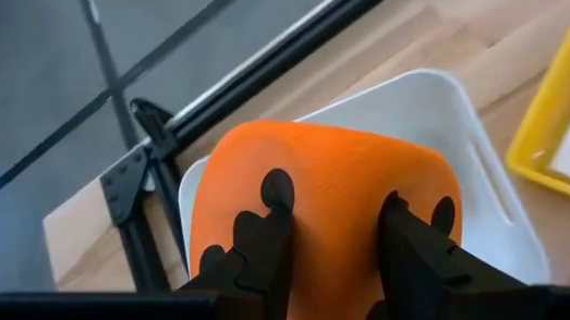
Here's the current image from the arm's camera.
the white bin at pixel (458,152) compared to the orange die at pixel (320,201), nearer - the orange die
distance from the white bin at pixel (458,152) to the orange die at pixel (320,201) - 15 centimetres
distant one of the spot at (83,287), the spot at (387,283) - the spot at (83,287)
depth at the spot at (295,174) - 9 centimetres
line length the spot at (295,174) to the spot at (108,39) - 199 centimetres
